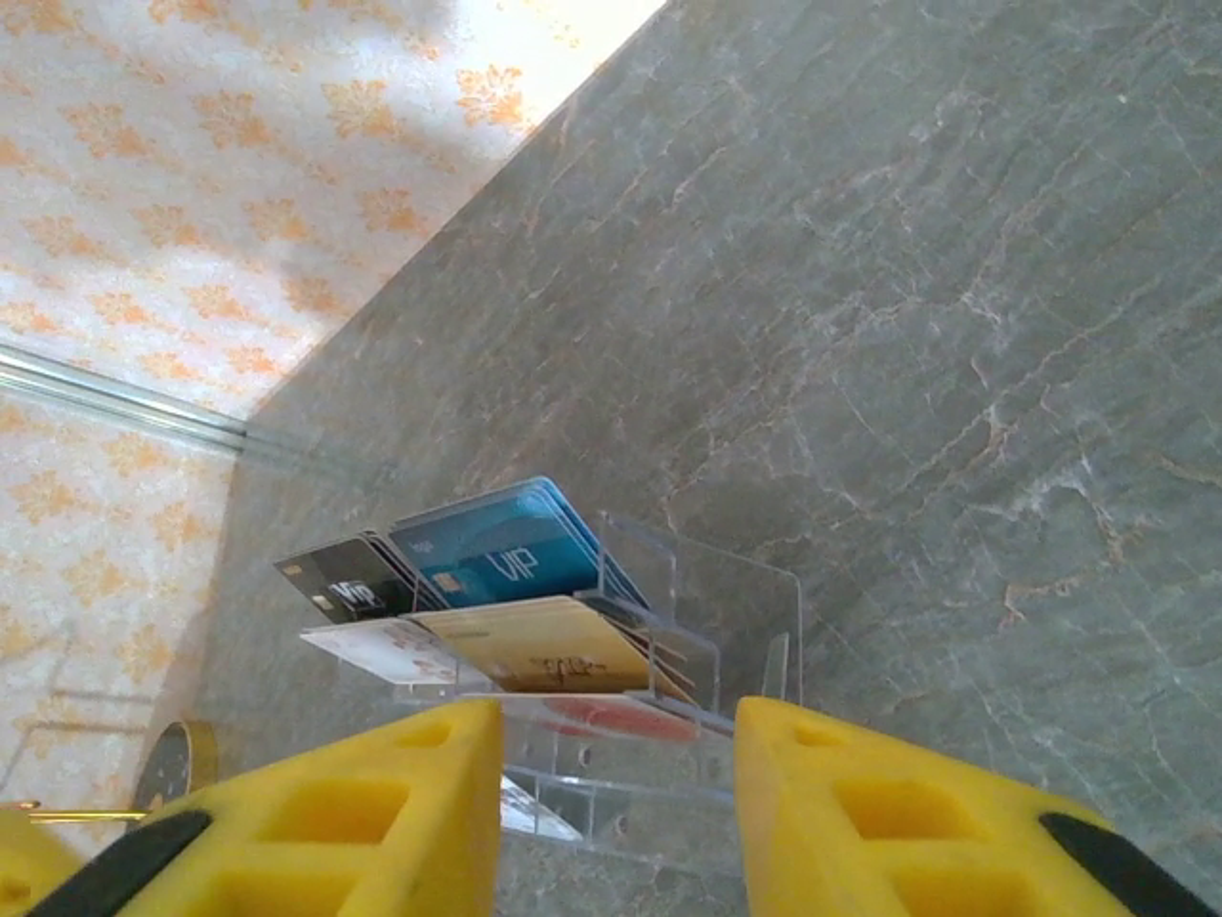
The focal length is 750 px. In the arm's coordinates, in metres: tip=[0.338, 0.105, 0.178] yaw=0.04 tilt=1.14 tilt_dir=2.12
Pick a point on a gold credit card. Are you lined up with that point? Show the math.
Gold credit card: pixel (537, 644)
Going straight down, the gripper lands at: (1072, 779)
Gap right in the image ≈ -0.118 m
Gap up in the image ≈ 0.042 m
Image right, in the arm's axes = (cos(yaw), sin(yaw)) = (cos(0.04), sin(0.04)) = (0.999, 0.040)
Image up, in the arm's axes = (-sin(yaw), cos(yaw)) = (-0.040, 0.999)
Move = gap right × image right + gap up × image up = -0.118 × (0.999, 0.040) + 0.042 × (-0.040, 0.999) = (-0.120, 0.037) m
New position = tip + move = (0.338, 0.105) + (-0.120, 0.037) = (0.218, 0.142) m
Length of the move = √((-0.120)² + 0.037²) = 0.126 m
Lined up (within 0.02 m)? 0.126 ≥ 0.02, so no
